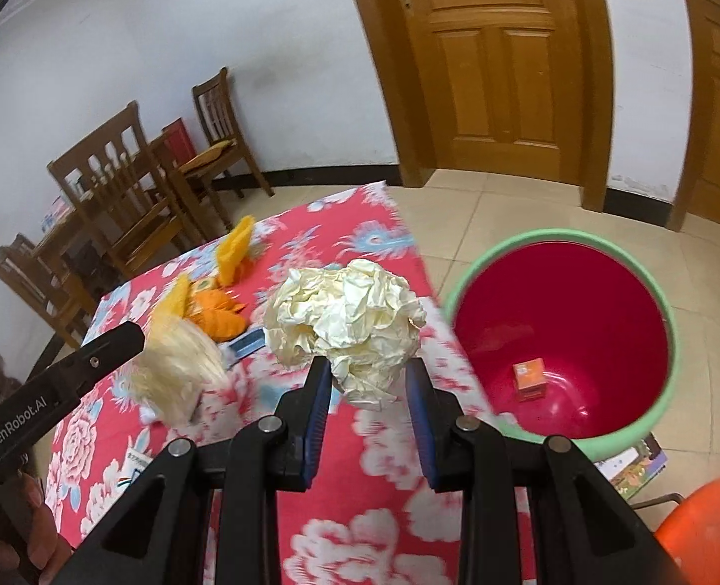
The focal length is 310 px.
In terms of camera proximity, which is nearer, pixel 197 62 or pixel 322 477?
pixel 322 477

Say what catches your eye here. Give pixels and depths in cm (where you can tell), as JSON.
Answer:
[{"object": "orange stool", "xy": [710, 521]}, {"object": "printed leaflet", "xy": [136, 463], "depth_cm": 18.5}, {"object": "small orange box", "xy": [530, 378], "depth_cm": 39.0}]

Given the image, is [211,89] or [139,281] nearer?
[139,281]

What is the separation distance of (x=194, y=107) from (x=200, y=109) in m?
0.213

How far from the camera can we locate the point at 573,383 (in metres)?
0.381

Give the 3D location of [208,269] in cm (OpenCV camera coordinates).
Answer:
(-21.6, -3.2, 40.1)

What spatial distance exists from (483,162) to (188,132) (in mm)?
2099

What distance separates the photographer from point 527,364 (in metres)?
0.405

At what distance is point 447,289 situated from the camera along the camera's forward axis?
1.005 m

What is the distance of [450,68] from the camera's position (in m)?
1.097

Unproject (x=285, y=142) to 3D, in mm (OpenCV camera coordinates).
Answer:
(-459, -906, 1672)

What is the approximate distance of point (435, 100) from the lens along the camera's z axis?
1264 mm

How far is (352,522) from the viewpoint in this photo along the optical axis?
15.1cm

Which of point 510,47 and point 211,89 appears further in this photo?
point 211,89

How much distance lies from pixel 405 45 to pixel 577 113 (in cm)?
83.8

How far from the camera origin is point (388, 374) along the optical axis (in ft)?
0.369

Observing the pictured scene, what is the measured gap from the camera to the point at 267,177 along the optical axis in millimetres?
1975

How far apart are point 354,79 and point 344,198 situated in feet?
3.732
